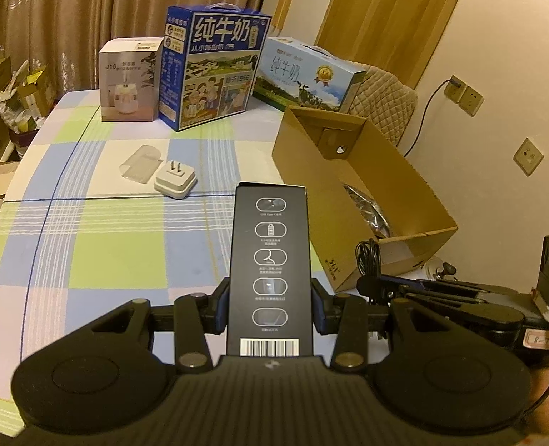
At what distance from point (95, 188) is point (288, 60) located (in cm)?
58.1

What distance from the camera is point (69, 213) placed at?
1.137 feet

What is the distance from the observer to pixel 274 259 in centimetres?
13.6

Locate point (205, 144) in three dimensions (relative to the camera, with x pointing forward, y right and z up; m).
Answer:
(0.552, -0.150, 0.172)

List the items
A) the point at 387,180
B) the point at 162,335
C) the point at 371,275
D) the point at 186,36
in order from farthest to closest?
the point at 387,180 → the point at 186,36 → the point at 162,335 → the point at 371,275

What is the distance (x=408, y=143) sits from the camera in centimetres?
100.3

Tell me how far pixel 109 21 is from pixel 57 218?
4.406 ft

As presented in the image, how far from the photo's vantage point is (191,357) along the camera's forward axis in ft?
0.201

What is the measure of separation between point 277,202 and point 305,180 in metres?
0.308

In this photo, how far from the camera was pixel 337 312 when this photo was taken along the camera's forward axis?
104 mm

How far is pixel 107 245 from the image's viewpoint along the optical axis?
33.9 cm

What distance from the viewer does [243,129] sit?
2.061ft

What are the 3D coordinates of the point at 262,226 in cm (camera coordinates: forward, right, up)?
(14.4, -0.7, -0.2)

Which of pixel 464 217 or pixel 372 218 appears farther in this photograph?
pixel 464 217

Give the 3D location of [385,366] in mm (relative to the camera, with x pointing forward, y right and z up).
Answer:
(55, 27, -36)

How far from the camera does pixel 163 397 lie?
0.149 ft

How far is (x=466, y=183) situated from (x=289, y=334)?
95.7 centimetres

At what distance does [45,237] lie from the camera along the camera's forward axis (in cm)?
30.4

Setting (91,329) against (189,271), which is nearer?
(91,329)

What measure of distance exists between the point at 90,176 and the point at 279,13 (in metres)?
1.022

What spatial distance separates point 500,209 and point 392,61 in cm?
65.2

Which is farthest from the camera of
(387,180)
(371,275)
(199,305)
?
(387,180)

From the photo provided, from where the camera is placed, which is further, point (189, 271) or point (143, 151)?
point (143, 151)
